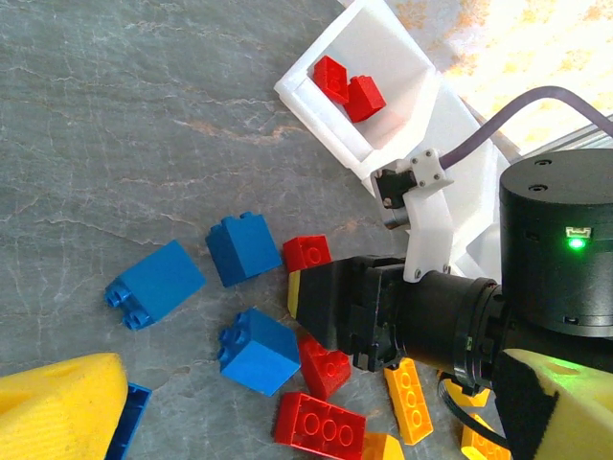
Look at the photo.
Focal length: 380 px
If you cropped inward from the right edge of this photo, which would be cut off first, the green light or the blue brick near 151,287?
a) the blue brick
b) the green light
b

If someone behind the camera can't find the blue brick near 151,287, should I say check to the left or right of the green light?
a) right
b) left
b

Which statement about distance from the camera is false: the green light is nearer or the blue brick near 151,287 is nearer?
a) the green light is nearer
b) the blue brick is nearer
b

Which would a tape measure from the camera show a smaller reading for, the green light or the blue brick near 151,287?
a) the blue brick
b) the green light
b

